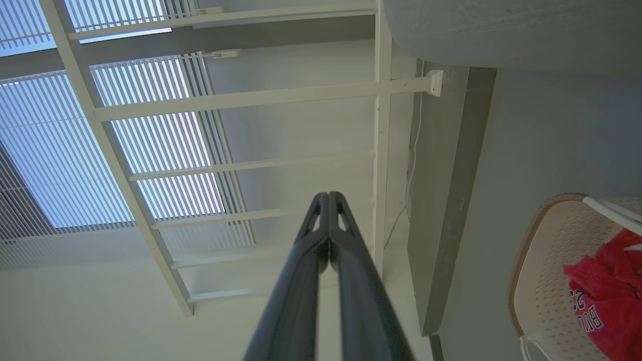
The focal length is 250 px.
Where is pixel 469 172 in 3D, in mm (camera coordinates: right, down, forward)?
(420, -19, 689)

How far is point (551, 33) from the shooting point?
15.0cm

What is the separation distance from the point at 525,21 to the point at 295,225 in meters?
1.08

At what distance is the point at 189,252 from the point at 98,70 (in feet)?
2.45

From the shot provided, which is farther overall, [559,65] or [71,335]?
[71,335]

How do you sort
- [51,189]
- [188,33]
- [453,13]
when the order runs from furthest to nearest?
[51,189] → [188,33] → [453,13]

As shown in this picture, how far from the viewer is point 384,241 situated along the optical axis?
3.703 ft

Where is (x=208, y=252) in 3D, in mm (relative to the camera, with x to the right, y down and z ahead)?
(-495, 323, 1075)

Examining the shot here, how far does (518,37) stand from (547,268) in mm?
402

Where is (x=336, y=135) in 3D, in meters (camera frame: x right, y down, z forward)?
(0.065, -0.181, 1.013)

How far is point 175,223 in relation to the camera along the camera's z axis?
2.977 feet

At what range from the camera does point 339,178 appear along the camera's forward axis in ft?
3.61

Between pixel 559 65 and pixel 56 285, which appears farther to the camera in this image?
pixel 56 285

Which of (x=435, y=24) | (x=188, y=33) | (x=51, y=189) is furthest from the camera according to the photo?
(x=51, y=189)

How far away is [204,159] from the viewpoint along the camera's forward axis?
87.3cm

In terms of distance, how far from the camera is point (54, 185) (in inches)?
39.59

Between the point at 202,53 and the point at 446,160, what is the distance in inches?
31.67

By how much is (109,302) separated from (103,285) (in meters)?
0.09

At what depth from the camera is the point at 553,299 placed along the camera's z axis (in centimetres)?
40.6

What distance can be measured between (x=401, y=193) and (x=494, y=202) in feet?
1.65

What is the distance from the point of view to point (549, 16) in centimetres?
14.2

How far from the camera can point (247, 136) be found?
98.1 centimetres

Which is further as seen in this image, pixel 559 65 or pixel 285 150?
pixel 285 150
